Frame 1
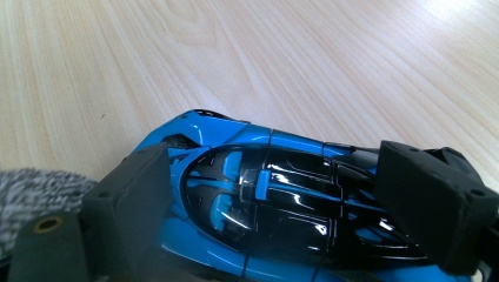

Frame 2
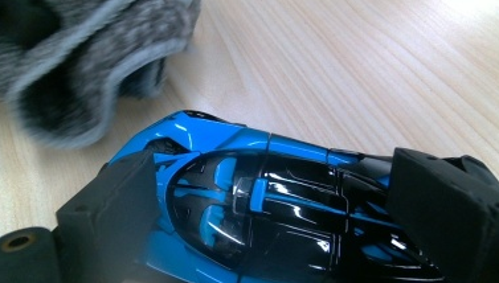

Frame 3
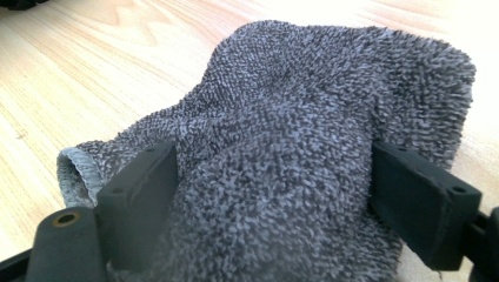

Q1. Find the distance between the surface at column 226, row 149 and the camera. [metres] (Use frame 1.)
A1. Around 0.107 meters

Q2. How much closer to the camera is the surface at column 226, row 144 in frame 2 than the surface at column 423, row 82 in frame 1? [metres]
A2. 0.058 meters

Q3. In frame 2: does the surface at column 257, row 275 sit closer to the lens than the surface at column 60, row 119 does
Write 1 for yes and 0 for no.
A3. 1

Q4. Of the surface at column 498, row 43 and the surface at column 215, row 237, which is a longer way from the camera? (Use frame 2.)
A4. The surface at column 498, row 43

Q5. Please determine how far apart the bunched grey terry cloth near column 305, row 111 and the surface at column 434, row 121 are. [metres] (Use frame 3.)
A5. Around 0.043 meters

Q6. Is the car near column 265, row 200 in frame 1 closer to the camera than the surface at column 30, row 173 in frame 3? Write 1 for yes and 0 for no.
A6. 1

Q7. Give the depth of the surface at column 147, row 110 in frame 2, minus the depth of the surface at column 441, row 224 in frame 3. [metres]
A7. 0.091 meters

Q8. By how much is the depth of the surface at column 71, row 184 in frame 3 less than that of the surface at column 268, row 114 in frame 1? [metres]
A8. 0.059 meters

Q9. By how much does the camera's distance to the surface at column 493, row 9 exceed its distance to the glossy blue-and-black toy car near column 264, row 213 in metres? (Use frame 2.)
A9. Around 0.119 meters

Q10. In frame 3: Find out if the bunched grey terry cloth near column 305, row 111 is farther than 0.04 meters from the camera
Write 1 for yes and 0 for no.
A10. 1

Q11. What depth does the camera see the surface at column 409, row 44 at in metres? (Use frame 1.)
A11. Around 0.189 meters

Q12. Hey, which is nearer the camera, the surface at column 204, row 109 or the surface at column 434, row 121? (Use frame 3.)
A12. The surface at column 434, row 121

